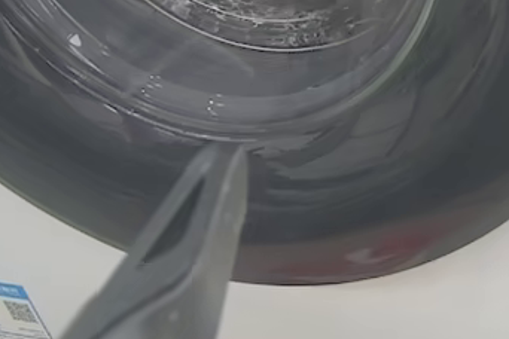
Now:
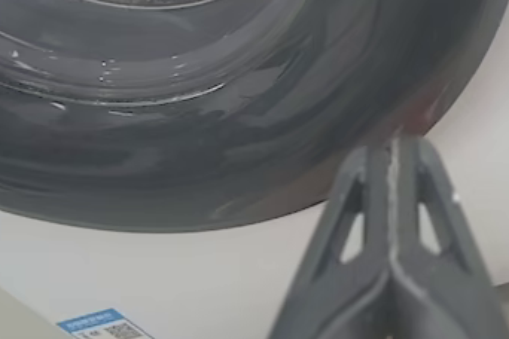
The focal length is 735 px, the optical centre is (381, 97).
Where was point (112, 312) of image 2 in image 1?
[19, 290]
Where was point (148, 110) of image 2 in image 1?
[155, 129]
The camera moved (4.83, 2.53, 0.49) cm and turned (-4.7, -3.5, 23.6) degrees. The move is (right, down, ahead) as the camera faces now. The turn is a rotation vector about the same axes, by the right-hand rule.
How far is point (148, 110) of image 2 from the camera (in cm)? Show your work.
Same point in image 1: (155, 129)
Lens distortion: small
Without the rotation = (155, 129) rotated by (4.7, 3.5, -23.6) degrees = (222, 147)
Shift in x = 222 - 148 = 74 px
Pixels from centre = 222 - 381 = -159 px
Depth = (focal length * move right - pixels from centre * move ahead) / shift = (735 * 4.83 - (-159) * 0.49) / 74 = (3550.05 - (-77.91)) / 74 = 3627.96 / 74 = 49.0 cm
